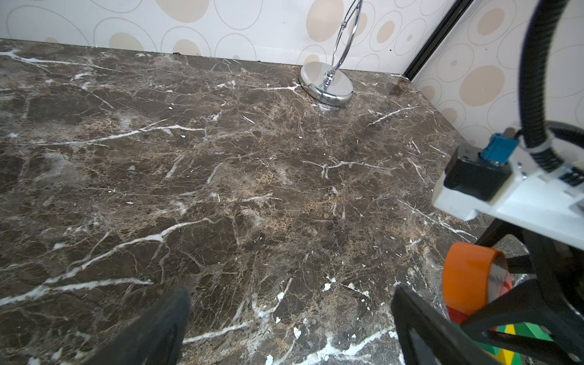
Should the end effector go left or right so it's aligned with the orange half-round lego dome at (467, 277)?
Right
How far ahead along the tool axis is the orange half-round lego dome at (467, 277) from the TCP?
Roughly 6.2cm
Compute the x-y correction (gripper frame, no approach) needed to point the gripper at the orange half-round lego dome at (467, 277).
Right 15.6cm; down 6.1cm
